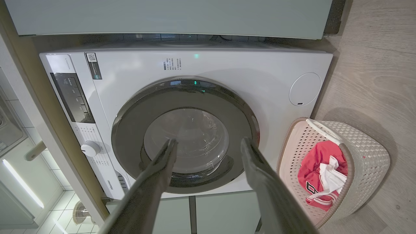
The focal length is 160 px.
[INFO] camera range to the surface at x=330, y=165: 44.6 centimetres
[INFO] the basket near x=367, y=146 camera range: 34.4 centimetres
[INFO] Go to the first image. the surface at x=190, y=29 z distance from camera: 39.1 centimetres
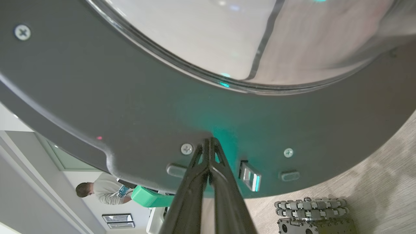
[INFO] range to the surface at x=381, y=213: 28.0 centimetres
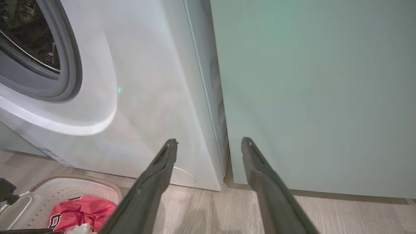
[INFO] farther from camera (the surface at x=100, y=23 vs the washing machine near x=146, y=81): the washing machine near x=146, y=81
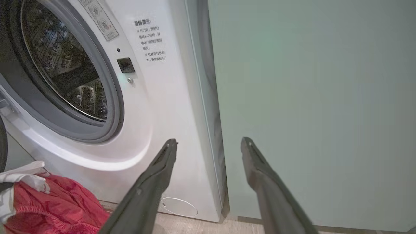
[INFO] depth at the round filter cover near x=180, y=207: 44.4 centimetres
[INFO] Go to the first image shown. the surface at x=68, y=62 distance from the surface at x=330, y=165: 76.2 centimetres
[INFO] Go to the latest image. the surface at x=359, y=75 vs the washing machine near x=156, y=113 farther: the washing machine near x=156, y=113
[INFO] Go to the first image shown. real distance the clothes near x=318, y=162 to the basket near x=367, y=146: 19.7 centimetres
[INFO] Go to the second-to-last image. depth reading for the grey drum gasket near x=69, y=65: 21.9 centimetres
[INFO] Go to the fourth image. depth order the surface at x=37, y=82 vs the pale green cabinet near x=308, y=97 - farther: the surface at x=37, y=82
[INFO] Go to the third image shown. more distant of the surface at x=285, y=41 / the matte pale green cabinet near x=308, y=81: the matte pale green cabinet near x=308, y=81
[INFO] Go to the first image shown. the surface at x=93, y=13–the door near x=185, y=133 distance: 41.2 centimetres
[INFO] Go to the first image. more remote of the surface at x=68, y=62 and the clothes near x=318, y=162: the clothes near x=318, y=162
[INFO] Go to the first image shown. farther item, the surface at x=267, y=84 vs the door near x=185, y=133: the door near x=185, y=133
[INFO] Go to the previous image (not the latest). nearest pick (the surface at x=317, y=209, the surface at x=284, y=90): the surface at x=284, y=90
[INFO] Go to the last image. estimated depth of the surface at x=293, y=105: 20.6 centimetres
